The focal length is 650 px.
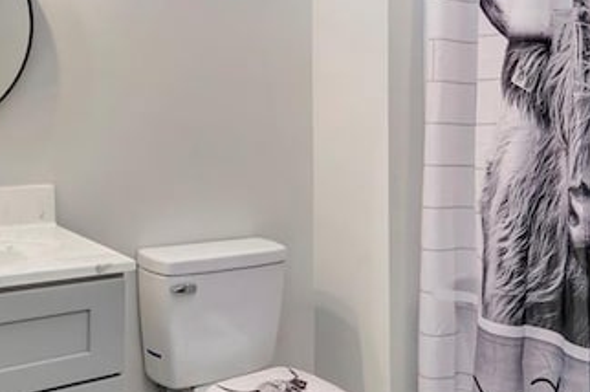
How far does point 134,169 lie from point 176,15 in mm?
484

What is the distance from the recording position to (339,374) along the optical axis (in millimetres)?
2225

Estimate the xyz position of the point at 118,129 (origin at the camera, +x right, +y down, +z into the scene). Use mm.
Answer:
(-511, -194, 1820)

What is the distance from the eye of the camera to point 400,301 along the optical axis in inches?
80.0

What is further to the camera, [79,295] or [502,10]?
[502,10]

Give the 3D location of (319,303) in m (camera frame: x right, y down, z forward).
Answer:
(0.08, 0.36, 2.29)

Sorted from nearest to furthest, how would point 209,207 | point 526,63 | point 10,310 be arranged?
1. point 10,310
2. point 526,63
3. point 209,207

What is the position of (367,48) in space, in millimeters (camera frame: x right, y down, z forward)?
(223, -462, 2001)

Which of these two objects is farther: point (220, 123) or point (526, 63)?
point (220, 123)

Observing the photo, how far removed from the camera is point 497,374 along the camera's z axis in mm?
1809

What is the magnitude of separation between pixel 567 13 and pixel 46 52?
1380 mm

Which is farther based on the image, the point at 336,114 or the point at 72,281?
the point at 336,114

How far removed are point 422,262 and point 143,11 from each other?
1.11 m

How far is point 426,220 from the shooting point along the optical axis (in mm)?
1952

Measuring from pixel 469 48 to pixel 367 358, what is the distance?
1.01m

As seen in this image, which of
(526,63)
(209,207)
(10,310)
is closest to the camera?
(10,310)

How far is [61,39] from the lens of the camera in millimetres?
1693

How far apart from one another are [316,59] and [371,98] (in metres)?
0.31

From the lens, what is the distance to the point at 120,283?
51.5 inches

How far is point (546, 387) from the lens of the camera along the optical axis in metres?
1.75

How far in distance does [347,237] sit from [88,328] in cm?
107

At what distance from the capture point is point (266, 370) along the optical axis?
1.90m

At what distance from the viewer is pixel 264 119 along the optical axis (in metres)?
2.13
